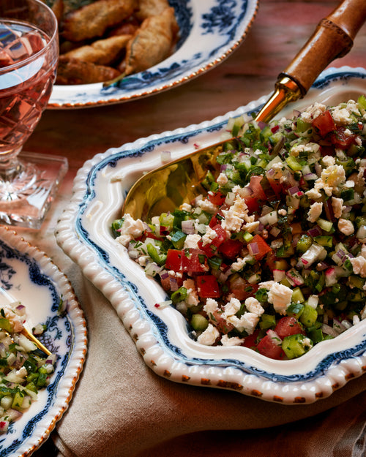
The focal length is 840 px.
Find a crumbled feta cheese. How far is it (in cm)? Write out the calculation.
Location: (236, 216)
Edge pixels: (228, 229), (244, 200)
Size in the image = √((244 − 228)² + (229 − 200)²) = 33 px
Actual size ≈ 2.3 cm
Depth = focal length × actual size ÷ size in the image = 840 × 2.3 ÷ 33 = 58.5 cm
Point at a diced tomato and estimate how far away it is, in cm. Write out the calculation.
Location: (214, 241)
Edge pixels: (205, 253), (223, 229)
Size in the image = √((223 − 205)² + (253 − 229)²) = 30 px
Actual size ≈ 2.1 cm
Depth = focal length × actual size ÷ size in the image = 840 × 2.1 ÷ 30 = 58.8 cm
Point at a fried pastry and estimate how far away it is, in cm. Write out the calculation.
Location: (101, 50)
Edge pixels: (65, 56), (130, 38)
Size in the image = √((130 − 65)² + (56 − 38)²) = 67 px
Actual size ≈ 6.8 cm
Depth = focal length × actual size ÷ size in the image = 840 × 6.8 ÷ 67 = 85.3 cm
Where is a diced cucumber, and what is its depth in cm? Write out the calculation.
Location: (296, 345)
Edge pixels: (282, 348), (312, 342)
Size in the image = √((312 − 282)² + (348 − 342)²) = 31 px
Actual size ≈ 2.0 cm
Depth = focal length × actual size ÷ size in the image = 840 × 2.0 ÷ 31 = 54.2 cm
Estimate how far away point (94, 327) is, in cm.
60.1
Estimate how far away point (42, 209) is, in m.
0.72
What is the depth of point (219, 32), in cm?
83.9
